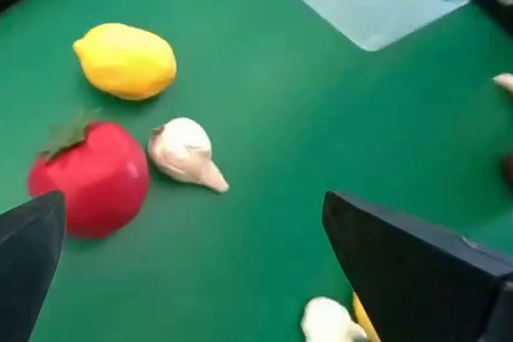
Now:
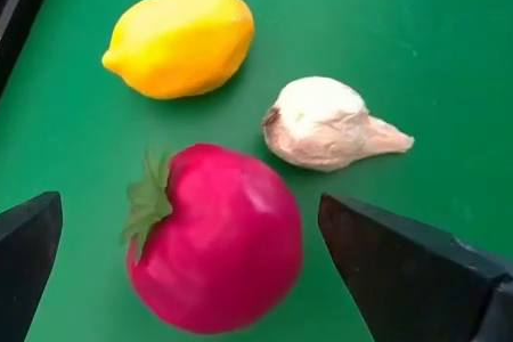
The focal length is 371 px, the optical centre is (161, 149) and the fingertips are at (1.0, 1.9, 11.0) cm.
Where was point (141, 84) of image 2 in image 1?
[91, 72]
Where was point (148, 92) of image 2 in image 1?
[92, 80]
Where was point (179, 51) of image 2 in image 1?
[124, 65]
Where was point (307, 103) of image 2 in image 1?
[181, 130]
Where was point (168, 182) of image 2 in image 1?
[85, 129]
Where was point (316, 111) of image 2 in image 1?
[183, 136]
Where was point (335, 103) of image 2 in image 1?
[195, 138]
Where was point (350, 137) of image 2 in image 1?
[195, 162]
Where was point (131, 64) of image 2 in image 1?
[92, 56]
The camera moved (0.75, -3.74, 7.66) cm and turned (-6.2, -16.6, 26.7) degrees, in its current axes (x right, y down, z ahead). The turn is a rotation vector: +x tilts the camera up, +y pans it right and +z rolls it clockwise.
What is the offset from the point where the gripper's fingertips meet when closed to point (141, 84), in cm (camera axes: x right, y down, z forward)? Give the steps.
Same point in image 1: (91, 72)
Lens distortion: small
Corrected for the turn = (91, 72) rotated by (6.2, 16.6, -26.7) degrees = (159, 48)
Shift in y = 48 - 84 = -36 px
Pixels from centre = 48 - 149 = -101 px
Depth = (focal length * move down - pixels from centre * move ahead) / shift = (371 * (-3.74) - (-101) * 7.66) / (-36) = (-1387.54 - (-773.66)) / (-36) = -613.88 / (-36) = 17.1 cm
Right of the camera = (x - centre x) * depth / focal length = (141 - 161) * 17.1 / 371 = -0.9 cm
Down from the camera = (y - centre y) * depth / focal length = (84 - 149) * 17.1 / 371 = -3.0 cm
Offset = (right, down, depth) - fingertips = (-0.9, -3.0, 17.1) - (1.0, 1.9, 11.0) = (-1.9, -4.9, 6.1) cm
If I closed now, would that point be between the fingertips? no
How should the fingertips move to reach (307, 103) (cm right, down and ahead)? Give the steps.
Same point in image 1: (181, 130)
Lens distortion: small
Corrected for the turn = (181, 130) rotated by (6.2, 16.6, -26.7) degrees = (269, 55)
Shift in y = 55 - 103 = -48 px
Pixels from centre = 55 - 149 = -94 px
Depth = (focal length * move down - pixels from centre * move ahead) / shift = (371 * (-3.74) - (-94) * 7.66) / (-48) = (-1387.54 - (-720.04)) / (-48) = -667.5 / (-48) = 13.9 cm
Right of the camera = (x - centre x) * depth / focal length = (307 - 161) * 13.9 / 371 = 5.5 cm
Down from the camera = (y - centre y) * depth / focal length = (103 - 149) * 13.9 / 371 = -1.7 cm
Offset = (right, down, depth) - fingertips = (5.5, -1.7, 13.9) - (1.0, 1.9, 11.0) = (4.5, -3.6, 2.9) cm
If I closed now, would that point be between the fingertips? no
